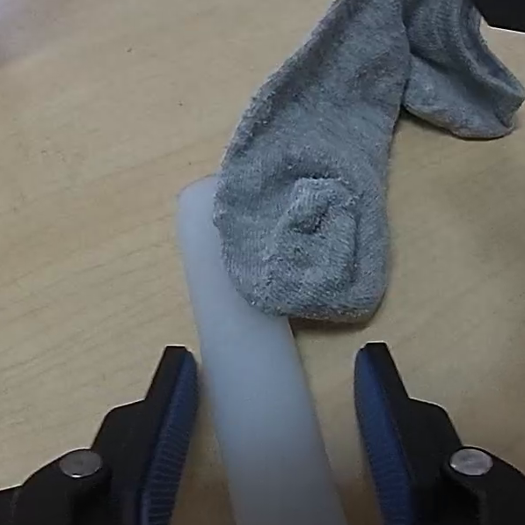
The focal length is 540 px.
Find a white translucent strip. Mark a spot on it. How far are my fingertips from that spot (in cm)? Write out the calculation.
Where the fingertips would meet: at (270, 363), depth ≈ 13.1 cm
White translucent strip: at (291, 523), depth ≈ 10.0 cm
Forward = object depth − fingertip depth = 10.0 − 13.1 = -3.1 cm
Right of the fingertips ≈ 0.4 cm
Down from the fingertips ≈ 2.8 cm
Total distance = √(forward² + right² + down²) = √((-3.1)² + 0.4² + 2.8²) = 4.2 cm
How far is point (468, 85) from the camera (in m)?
0.177
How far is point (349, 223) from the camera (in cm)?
12.6
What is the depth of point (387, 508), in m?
0.080
